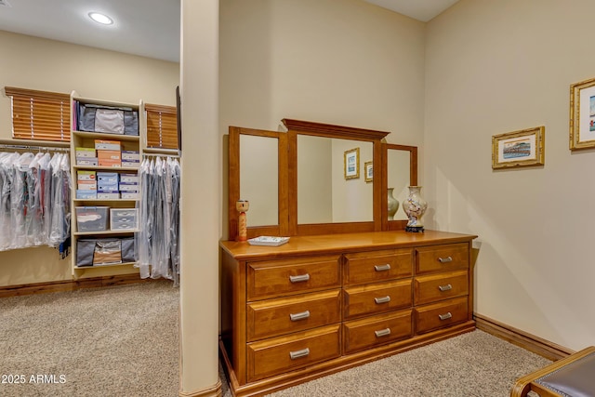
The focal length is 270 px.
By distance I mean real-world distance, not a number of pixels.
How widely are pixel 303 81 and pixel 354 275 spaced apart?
1.66m

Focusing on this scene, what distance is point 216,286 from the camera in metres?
1.48

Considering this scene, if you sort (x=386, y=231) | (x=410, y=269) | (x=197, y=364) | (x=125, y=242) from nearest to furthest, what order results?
1. (x=197, y=364)
2. (x=410, y=269)
3. (x=386, y=231)
4. (x=125, y=242)

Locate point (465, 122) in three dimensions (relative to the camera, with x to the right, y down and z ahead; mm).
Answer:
(1554, -706, 2465)

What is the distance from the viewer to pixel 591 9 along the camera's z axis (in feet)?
5.62

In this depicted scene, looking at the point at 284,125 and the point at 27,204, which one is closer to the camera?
the point at 284,125

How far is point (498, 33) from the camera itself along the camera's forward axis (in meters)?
2.22

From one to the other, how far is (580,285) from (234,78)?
9.24ft

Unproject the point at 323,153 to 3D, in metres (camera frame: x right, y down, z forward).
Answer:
(0.23, -0.39, 2.35)

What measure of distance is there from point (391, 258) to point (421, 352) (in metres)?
0.72

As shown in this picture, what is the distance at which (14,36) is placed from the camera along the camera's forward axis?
3.01 meters

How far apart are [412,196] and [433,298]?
2.99 feet

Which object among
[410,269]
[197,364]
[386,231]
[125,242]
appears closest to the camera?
[197,364]

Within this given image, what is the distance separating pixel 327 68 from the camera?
241cm

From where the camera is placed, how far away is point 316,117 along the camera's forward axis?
2.36 meters

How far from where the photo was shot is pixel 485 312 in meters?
2.30

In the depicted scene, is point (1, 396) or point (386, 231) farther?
point (386, 231)

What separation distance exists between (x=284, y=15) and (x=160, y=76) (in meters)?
2.31

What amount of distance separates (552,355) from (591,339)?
0.26 m

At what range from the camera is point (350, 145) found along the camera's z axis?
2.47 meters

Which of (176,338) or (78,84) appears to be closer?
(176,338)

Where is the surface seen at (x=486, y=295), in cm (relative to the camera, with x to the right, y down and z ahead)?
(164, 84, 230)

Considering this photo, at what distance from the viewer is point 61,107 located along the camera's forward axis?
3.14 m
